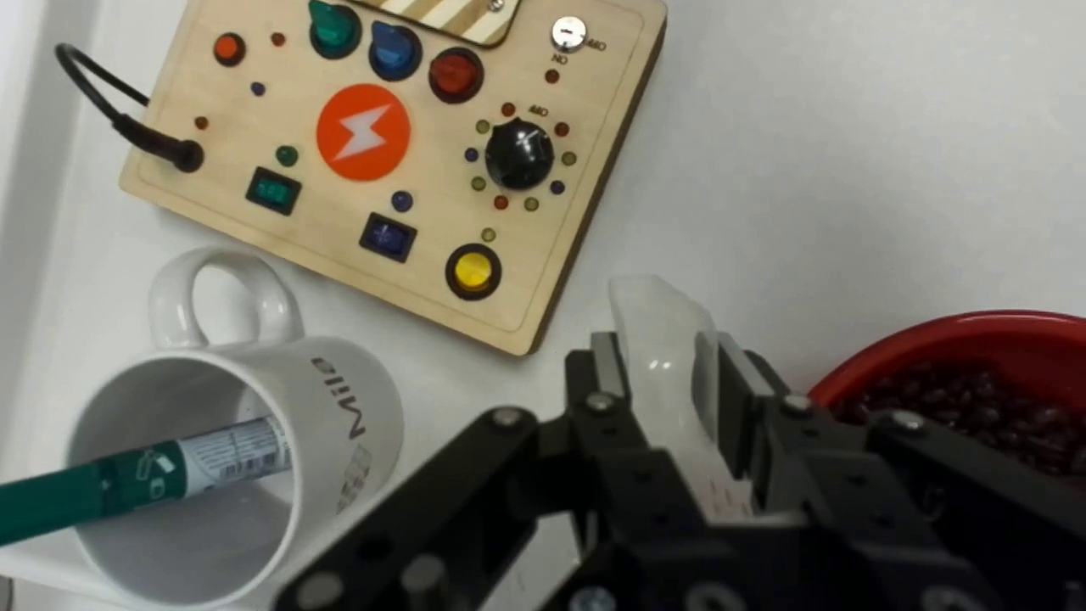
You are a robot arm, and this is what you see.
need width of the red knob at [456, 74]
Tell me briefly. 2.2 cm wide.
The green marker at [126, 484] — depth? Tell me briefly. Depth: 19.0 cm.
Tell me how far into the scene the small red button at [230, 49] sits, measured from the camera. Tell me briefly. Looks like 26.1 cm.
